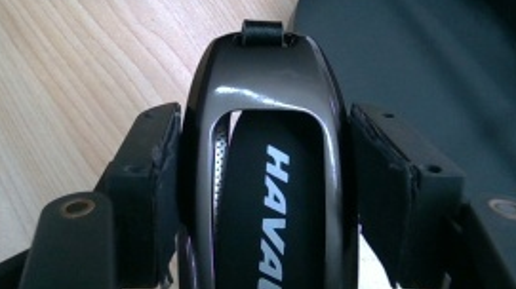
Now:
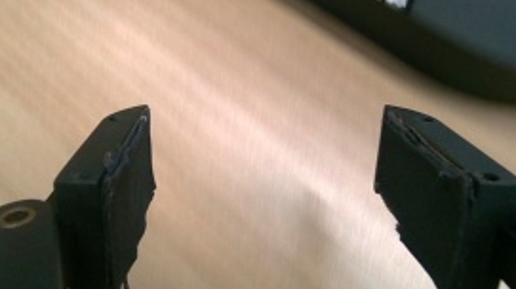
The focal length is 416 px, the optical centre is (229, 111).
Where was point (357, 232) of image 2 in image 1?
out of view
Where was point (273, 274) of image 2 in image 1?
out of view
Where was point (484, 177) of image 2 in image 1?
on the gripper
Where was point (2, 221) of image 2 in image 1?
on the gripper
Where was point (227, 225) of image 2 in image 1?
out of view
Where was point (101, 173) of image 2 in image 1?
on the gripper
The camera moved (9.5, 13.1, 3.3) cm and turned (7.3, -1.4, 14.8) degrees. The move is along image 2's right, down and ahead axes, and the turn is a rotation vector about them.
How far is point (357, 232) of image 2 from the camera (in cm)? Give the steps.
Same point in image 1: out of view, so can't triangulate
Depth by eye ~ 14.6 cm
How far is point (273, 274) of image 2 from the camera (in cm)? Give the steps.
Same point in image 1: out of view, so can't triangulate
Depth by eye ~ 14.2 cm
